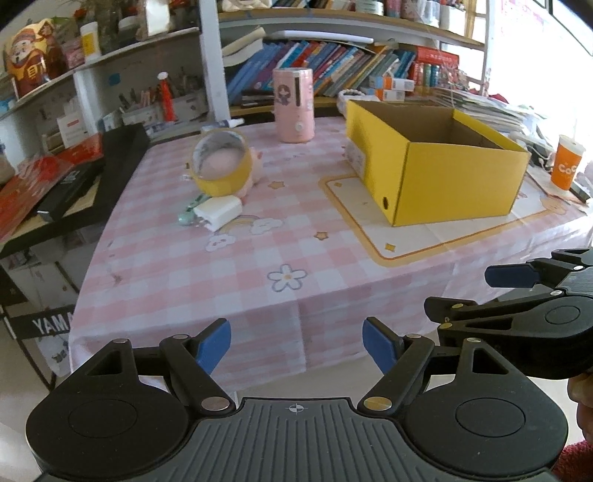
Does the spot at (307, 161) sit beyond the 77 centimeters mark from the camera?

nope

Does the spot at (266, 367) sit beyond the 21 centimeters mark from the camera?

yep

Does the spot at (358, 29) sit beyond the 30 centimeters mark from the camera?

yep

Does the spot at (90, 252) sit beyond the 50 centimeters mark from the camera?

yep

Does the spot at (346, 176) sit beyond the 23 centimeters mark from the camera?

yep

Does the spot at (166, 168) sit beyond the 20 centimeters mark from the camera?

yep

